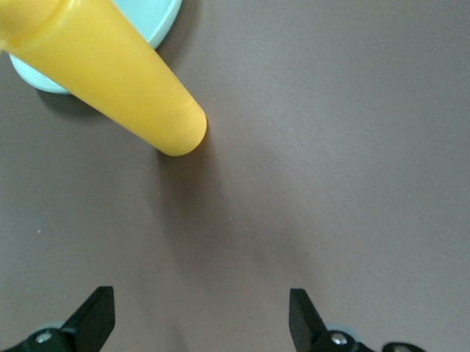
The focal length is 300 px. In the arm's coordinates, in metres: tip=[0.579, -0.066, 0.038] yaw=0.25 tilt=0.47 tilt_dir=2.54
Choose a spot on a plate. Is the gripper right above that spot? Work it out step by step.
Plate: pixel (153, 17)
Going straight down, the gripper lands at: (226, 287)
Error right in the image ≈ -0.063 m
Error up in the image ≈ 0.231 m
Image right, in the arm's axes = (cos(yaw), sin(yaw)) = (cos(0.25), sin(0.25)) = (0.969, 0.247)
Image up, in the arm's axes = (-sin(yaw), cos(yaw)) = (-0.247, 0.969)
Move = error right * image right + error up * image up = -0.063 * (0.969, 0.247) + 0.231 * (-0.247, 0.969) = (-0.118, 0.208) m
New position = tip + move = (0.579, -0.066) + (-0.118, 0.208) = (0.461, 0.142) m
Distance to move = sqrt((-0.118)^2 + 0.208^2) = 0.239 m
Lined up (within 0.02 m)? 0.239 >= 0.02, so no
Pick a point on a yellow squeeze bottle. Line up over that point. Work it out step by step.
Yellow squeeze bottle: pixel (82, 42)
Going straight down, the gripper lands at: (226, 287)
Error right in the image ≈ -0.020 m
Error up in the image ≈ 0.104 m
Image right, in the arm's axes = (cos(yaw), sin(yaw)) = (cos(0.25), sin(0.25)) = (0.969, 0.247)
Image up, in the arm's axes = (-sin(yaw), cos(yaw)) = (-0.247, 0.969)
Move = error right * image right + error up * image up = -0.020 * (0.969, 0.247) + 0.104 * (-0.247, 0.969) = (-0.045, 0.096) m
New position = tip + move = (0.579, -0.066) + (-0.045, 0.096) = (0.534, 0.030) m
Distance to move = sqrt((-0.045)^2 + 0.096^2) = 0.106 m
Lined up already (within 0.02 m)? 0.106 >= 0.02, so no
